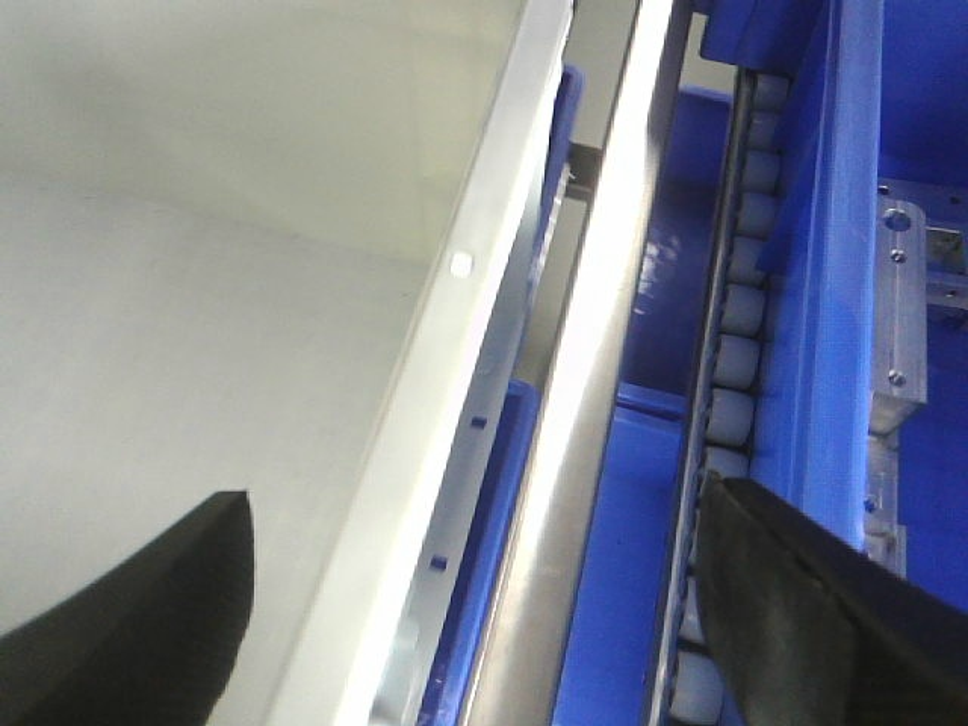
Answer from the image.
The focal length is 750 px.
side shift to align with the steel rail @ [605, 348]	right 3 in
jaw tip to the bin @ [229, 227] distance	14 in
TCP to the steel rail @ [605, 348] along tool axis	11 in
